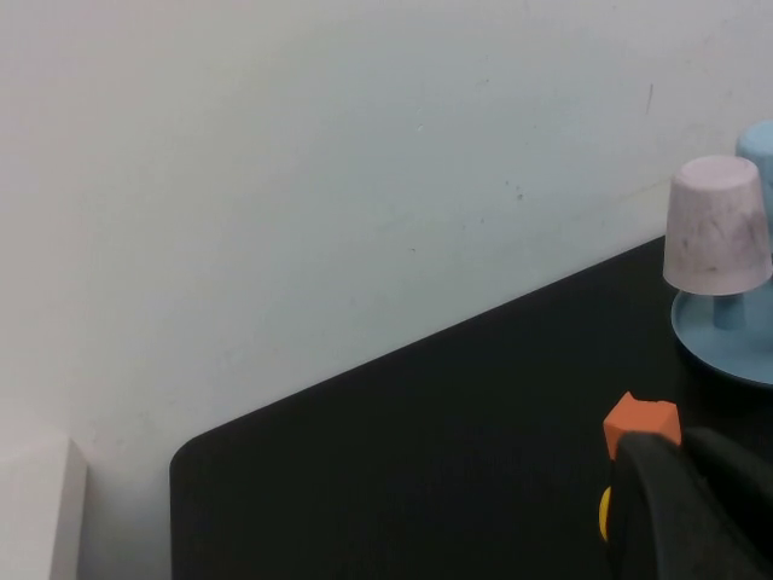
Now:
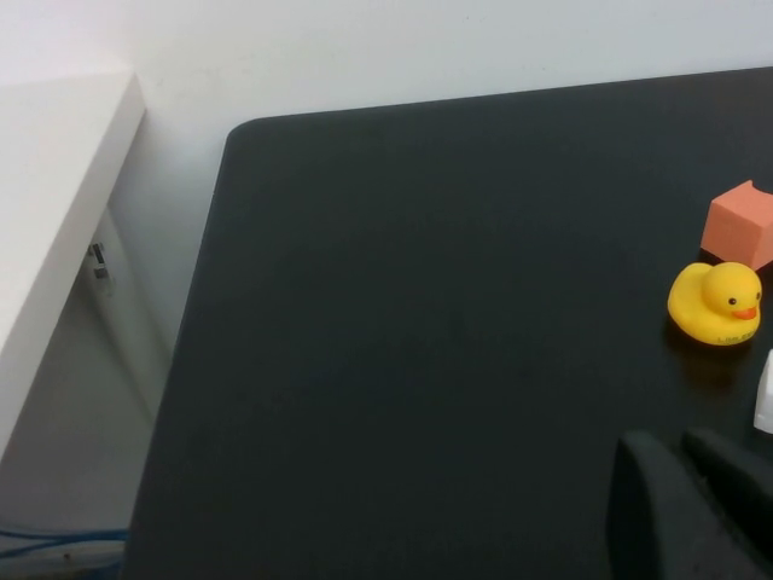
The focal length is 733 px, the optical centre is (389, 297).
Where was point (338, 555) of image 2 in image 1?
out of view
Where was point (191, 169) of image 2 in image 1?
[142, 502]
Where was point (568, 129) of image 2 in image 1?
[467, 370]
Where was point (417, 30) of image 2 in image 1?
[313, 325]
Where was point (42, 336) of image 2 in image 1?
out of view
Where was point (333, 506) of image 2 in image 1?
out of view
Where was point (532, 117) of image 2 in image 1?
[433, 366]
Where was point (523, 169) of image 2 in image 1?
[441, 422]
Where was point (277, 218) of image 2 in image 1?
[237, 543]
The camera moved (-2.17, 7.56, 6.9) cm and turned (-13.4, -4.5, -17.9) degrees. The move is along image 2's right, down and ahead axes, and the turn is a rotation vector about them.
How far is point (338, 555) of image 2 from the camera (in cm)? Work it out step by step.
Match in image 1: out of view, so can't triangulate
Estimated depth ≈ 33.8 cm
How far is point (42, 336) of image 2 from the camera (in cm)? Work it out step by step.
Match in image 1: out of view, so can't triangulate
Estimated depth ≈ 45.5 cm
